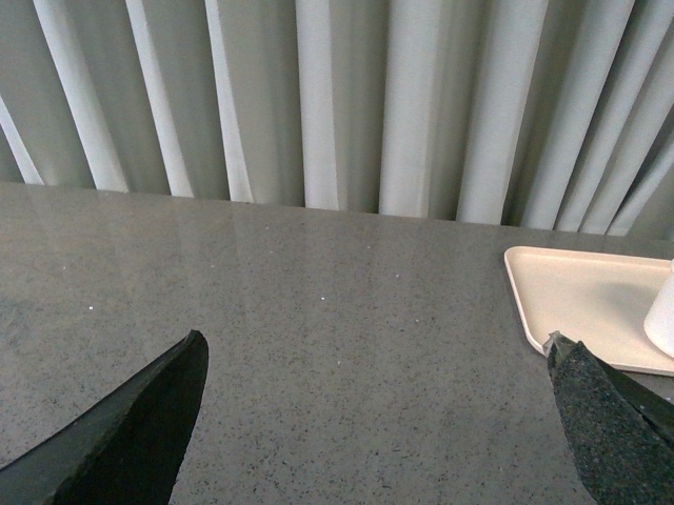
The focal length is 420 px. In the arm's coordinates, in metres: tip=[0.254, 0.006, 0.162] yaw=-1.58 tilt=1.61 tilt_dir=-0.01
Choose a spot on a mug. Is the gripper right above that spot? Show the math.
Mug: at (663, 317)
Where the gripper would land: below the picture
Offset right in the picture ≈ 0.315 m
Offset up in the picture ≈ 0.252 m
Picture right, in the arm's axes = (cos(yaw), sin(yaw)) = (cos(-1.58), sin(-1.58)) = (-0.009, -1.000)
Picture up, in the arm's axes = (-sin(yaw), cos(yaw)) = (1.000, -0.009)
Move = offset right · picture right + offset up · picture up = 0.315 · (-0.009, -1.000) + 0.252 · (1.000, -0.009) = (0.249, -0.317) m
New position = tip + move = (0.254, 0.006) + (0.249, -0.317) = (0.503, -0.311) m
Length of the move = √(0.249² + (-0.317)²) = 0.403 m
Lined up (within 0.02 m)? 0.403 ≥ 0.02, so no
